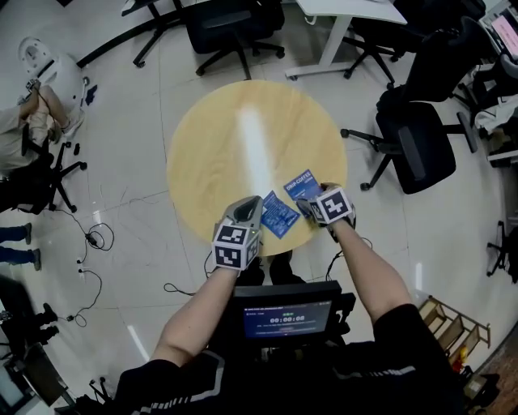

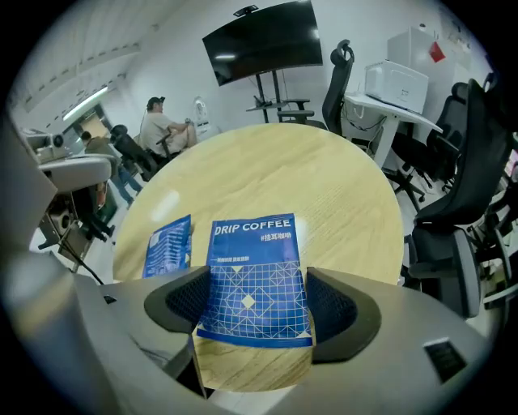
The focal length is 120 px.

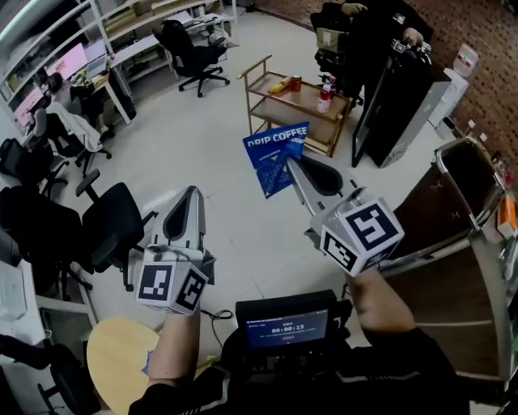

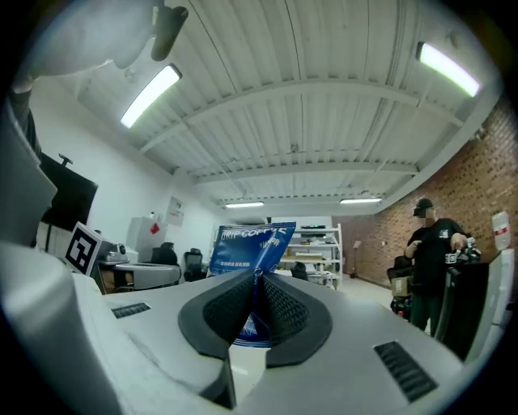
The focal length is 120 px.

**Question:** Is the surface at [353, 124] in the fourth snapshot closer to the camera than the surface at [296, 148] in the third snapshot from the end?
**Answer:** no

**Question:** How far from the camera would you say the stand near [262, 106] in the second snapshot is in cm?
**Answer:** ~139.4 centimetres

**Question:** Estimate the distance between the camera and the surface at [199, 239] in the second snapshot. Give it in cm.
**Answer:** ~17.7 centimetres

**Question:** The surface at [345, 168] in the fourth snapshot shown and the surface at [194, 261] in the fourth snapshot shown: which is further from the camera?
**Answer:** the surface at [194, 261] in the fourth snapshot shown

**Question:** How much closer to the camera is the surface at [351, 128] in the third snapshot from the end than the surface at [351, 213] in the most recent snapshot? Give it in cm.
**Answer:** 280.6 centimetres

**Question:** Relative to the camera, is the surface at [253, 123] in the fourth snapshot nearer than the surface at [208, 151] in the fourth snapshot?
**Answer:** yes

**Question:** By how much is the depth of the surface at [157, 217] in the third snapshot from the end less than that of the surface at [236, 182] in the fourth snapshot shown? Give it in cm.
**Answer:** 393.4 centimetres

